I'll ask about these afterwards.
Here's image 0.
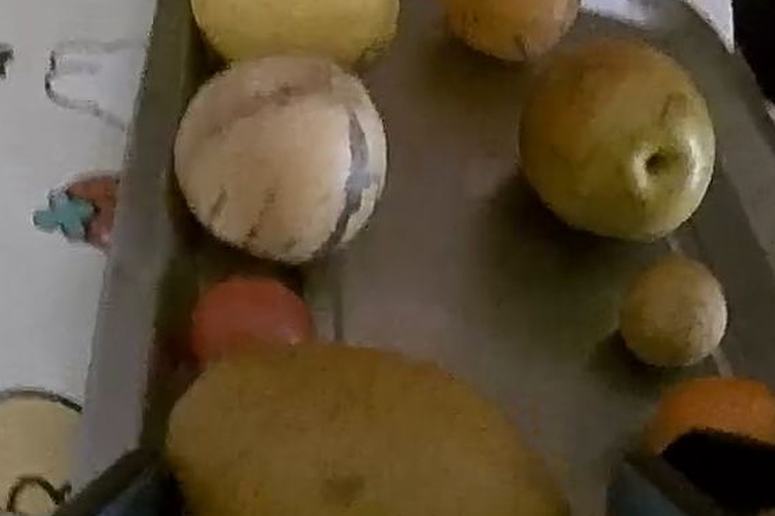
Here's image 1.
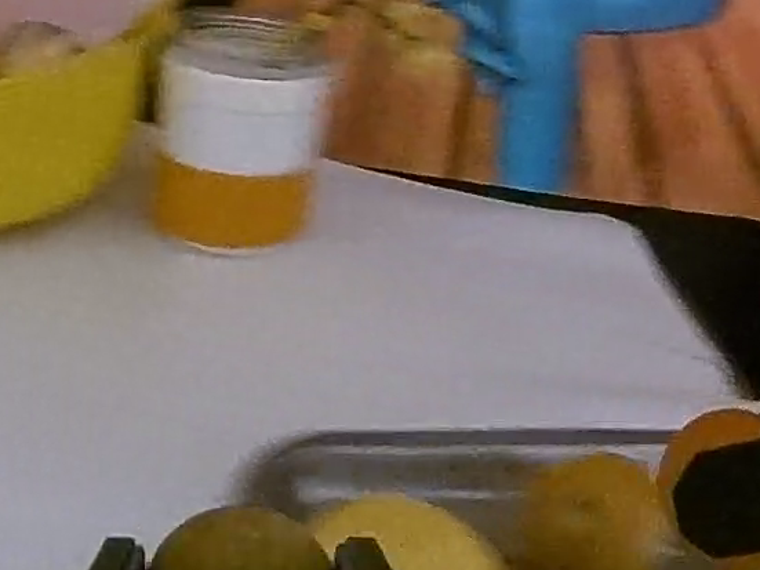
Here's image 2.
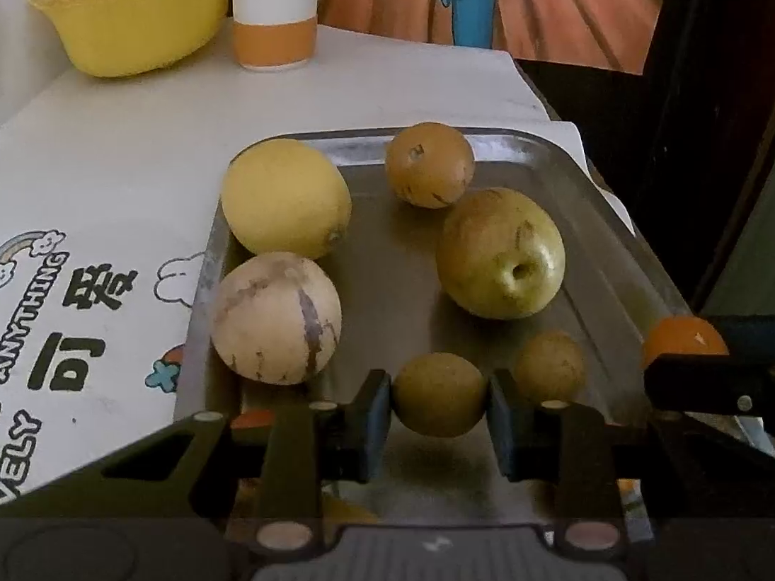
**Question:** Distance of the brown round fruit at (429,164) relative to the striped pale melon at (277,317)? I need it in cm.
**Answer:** That's roughly 12.9 cm.

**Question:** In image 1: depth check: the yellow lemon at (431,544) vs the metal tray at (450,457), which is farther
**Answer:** My answer is the metal tray.

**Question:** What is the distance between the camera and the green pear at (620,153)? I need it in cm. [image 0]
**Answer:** Around 24.0 cm.

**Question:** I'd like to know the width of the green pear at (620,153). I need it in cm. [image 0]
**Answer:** Probably around 5.1 cm.

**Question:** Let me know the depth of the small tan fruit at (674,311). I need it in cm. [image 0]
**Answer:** About 23.2 cm.

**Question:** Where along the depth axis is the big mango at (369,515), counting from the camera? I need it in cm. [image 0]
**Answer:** Maybe 12.8 cm.

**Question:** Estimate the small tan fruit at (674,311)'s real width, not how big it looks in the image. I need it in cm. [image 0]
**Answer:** Approximately 2.8 cm.

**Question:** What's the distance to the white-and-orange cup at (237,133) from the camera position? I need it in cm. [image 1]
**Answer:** That's 46.6 cm.

